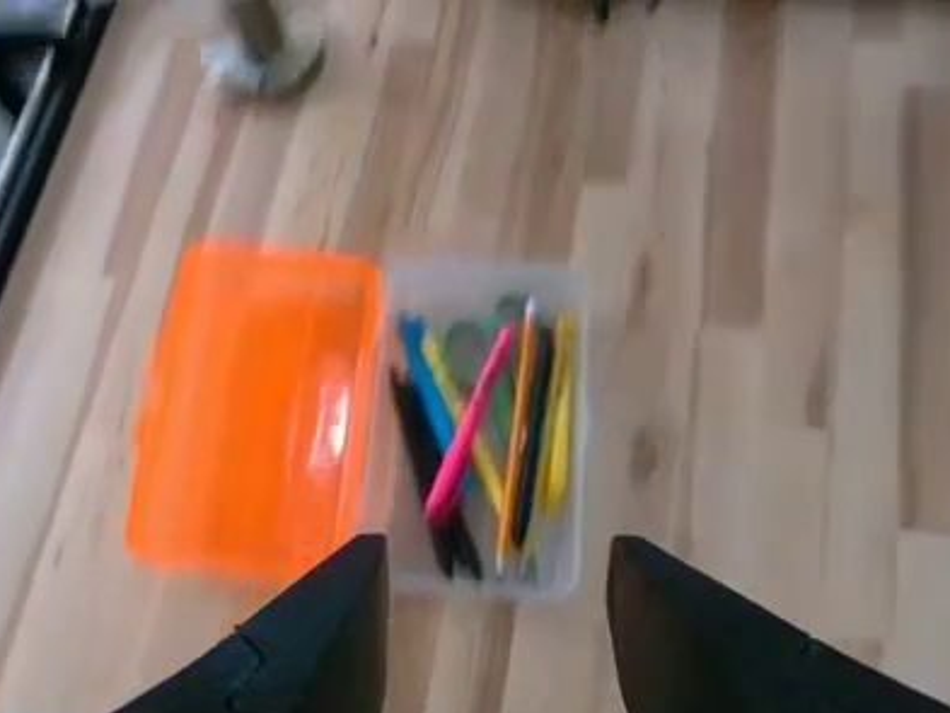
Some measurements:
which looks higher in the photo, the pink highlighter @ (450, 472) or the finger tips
the pink highlighter @ (450, 472)
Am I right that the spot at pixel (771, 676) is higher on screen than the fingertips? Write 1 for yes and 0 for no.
0
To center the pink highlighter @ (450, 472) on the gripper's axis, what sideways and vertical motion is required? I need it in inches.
left by 0.1 in, then down by 5.2 in
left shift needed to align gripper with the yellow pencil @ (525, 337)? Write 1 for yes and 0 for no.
0
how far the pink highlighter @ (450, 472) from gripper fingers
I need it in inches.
15.4 in
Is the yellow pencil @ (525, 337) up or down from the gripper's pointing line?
down
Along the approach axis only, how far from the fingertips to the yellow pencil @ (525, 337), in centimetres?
42.6 cm
